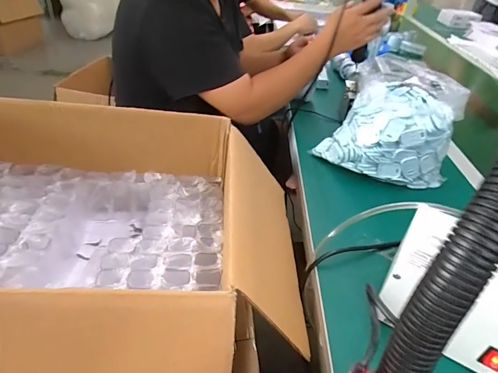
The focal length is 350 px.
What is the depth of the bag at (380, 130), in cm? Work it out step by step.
Edges: (318, 143), (441, 185)
Actual span ≈ 26.0 cm
Apparent span = √((441 - 318)² + (185 - 143)²) = 130 px
Distance = focal length · actual span / apparent span = 350 · 26.0 / 130 = 70.0 cm
